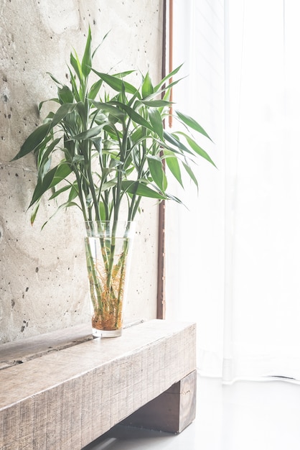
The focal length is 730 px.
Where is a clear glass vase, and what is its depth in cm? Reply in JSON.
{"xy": [108, 274], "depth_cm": 154.4}
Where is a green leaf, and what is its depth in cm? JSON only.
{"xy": [87, 55], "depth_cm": 156.5}
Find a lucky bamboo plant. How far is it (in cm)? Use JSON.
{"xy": [108, 153], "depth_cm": 164.9}
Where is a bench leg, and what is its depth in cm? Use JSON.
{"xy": [169, 408], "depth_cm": 170.7}
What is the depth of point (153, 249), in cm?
223.4
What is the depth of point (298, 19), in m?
2.113
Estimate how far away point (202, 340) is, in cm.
222.7
